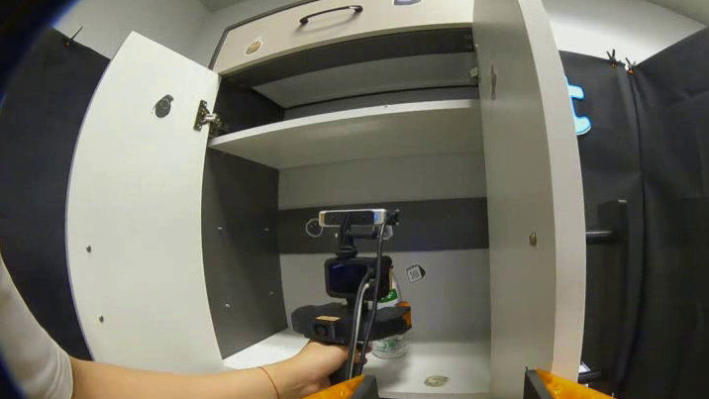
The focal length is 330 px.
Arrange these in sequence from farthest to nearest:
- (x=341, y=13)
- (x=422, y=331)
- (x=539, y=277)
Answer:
1. (x=422, y=331)
2. (x=341, y=13)
3. (x=539, y=277)

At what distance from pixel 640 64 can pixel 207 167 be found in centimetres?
143.4

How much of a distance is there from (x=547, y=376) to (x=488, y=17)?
324 millimetres

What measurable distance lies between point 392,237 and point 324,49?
0.45 m

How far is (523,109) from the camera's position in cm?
15.4

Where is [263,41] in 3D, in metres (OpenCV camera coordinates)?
(-0.194, -0.338, 0.520)

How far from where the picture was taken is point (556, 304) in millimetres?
105

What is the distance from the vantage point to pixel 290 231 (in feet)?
2.51

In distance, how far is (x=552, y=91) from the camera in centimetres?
11.7

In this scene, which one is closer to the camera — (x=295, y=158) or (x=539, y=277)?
(x=539, y=277)

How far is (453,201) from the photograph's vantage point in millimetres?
649

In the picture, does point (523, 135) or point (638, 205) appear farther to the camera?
point (638, 205)

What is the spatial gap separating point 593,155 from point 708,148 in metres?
0.41

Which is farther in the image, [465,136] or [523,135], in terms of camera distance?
[465,136]

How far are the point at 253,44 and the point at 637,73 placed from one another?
1.28 meters

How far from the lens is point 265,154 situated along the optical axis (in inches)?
25.34

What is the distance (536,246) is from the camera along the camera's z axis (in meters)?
0.14

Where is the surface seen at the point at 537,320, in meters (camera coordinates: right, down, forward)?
(0.092, 0.071, 0.132)

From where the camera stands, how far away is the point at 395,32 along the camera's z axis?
439 mm

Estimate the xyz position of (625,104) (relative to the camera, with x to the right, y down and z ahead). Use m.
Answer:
(0.942, -0.450, 0.802)

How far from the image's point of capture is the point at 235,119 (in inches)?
23.87

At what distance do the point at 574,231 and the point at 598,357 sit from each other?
42.80 inches

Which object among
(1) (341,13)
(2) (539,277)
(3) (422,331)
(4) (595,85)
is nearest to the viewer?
(2) (539,277)
